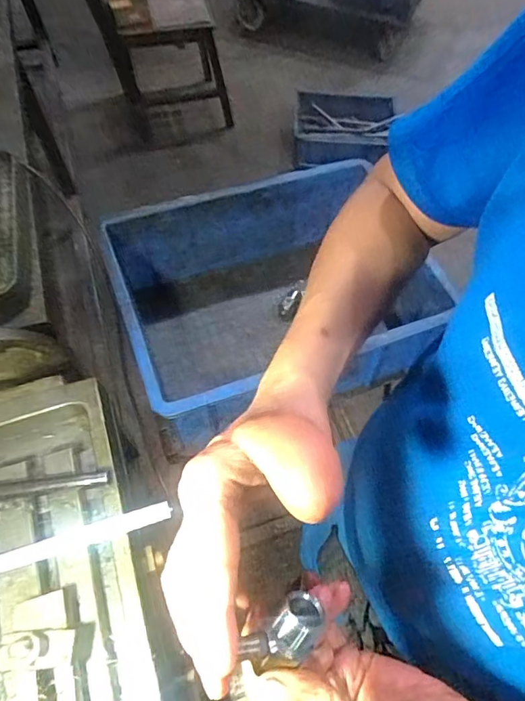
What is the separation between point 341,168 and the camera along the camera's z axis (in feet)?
2.43

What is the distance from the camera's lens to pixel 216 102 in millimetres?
2018

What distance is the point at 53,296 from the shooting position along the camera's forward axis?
5.424 ft

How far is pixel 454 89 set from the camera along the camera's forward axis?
0.961 feet

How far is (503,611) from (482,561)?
0.03 meters

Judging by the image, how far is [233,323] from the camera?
0.77 m

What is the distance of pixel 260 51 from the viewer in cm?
230.8

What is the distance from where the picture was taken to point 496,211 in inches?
9.88

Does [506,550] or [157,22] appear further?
[157,22]

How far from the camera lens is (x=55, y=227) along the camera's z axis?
1904mm

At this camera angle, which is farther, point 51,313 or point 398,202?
point 51,313

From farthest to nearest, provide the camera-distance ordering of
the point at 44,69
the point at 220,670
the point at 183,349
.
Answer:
the point at 44,69 → the point at 183,349 → the point at 220,670

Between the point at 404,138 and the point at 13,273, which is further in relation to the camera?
the point at 13,273

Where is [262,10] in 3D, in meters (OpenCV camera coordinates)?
(0.024, -1.426, 2.262)

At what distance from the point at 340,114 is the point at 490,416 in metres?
2.02

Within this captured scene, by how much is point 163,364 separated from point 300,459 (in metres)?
0.53

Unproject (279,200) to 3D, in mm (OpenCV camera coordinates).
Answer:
(31, -210, 741)

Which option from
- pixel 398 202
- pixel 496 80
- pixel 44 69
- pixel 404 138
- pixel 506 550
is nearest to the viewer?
pixel 506 550

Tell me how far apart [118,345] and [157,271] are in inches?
31.77

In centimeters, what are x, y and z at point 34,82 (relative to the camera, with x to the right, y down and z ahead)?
(-76.2, -90.0, 189.7)

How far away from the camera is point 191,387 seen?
717 millimetres

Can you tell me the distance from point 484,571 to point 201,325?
0.59 meters

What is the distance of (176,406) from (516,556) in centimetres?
38.2
